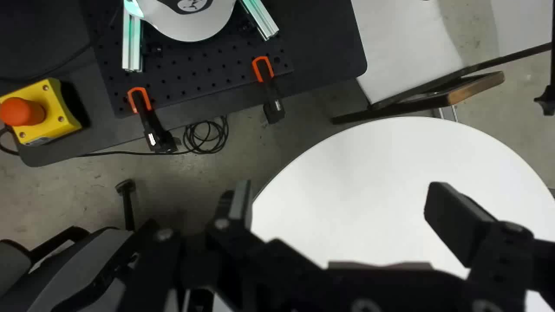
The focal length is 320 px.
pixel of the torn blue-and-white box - not visible
depth reading for the floor at x=207, y=173 - 143 cm
the surface at x=32, y=229 z distance from camera - 134 cm
